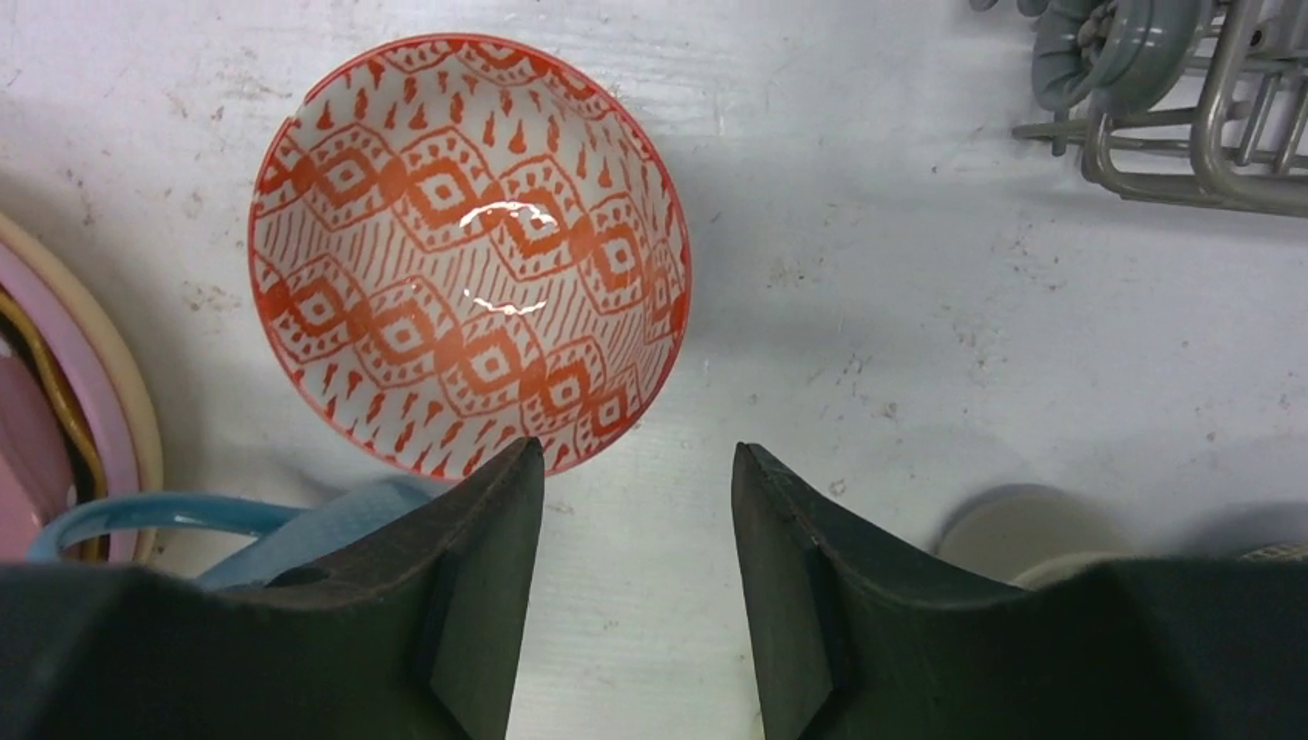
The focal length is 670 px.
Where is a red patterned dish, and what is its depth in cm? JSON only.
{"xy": [471, 255], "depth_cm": 22.0}
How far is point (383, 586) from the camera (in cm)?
6.8
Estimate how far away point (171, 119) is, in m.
0.220
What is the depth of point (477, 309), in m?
0.223
